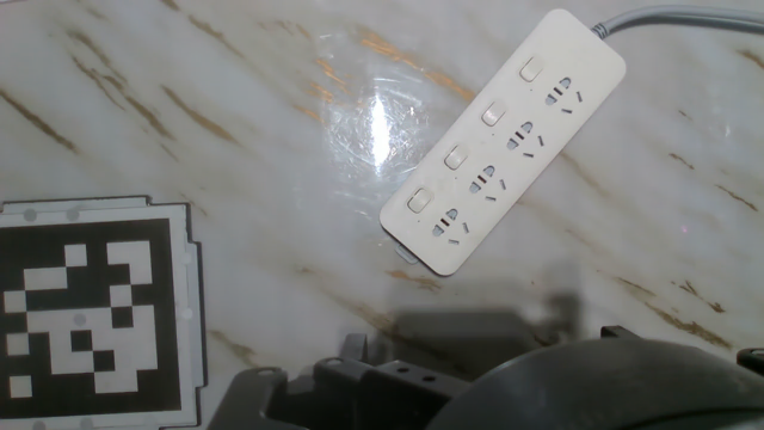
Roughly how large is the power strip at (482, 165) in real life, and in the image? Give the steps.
Actual size ≈ 20.8 cm
Edges: (409, 250), (595, 35)
Size in pixels = sqrt((595 - 409)^2 + (250 - 35)^2) = 284 px
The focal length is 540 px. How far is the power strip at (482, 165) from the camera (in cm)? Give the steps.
Depth = focal length * actual size / size in pixels = 540 * 20.8 / 284 = 39.5 cm
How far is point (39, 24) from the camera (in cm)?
42.6
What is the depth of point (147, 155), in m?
0.43
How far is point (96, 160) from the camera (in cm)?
42.7
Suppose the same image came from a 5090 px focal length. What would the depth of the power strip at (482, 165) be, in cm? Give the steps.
Depth = focal length * actual size / size in pixels = 5090 * 20.8 / 284 = 372.8 cm
